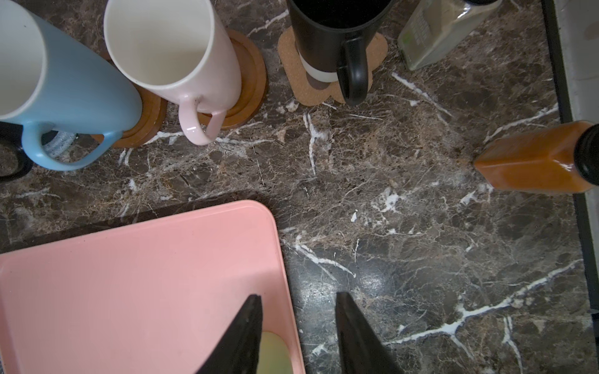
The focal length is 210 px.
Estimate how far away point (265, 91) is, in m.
0.25
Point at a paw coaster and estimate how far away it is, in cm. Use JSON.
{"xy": [293, 61], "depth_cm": 24.9}
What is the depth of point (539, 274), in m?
0.25
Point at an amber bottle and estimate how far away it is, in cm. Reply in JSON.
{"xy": [534, 165], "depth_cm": 18.1}
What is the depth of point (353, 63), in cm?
15.9
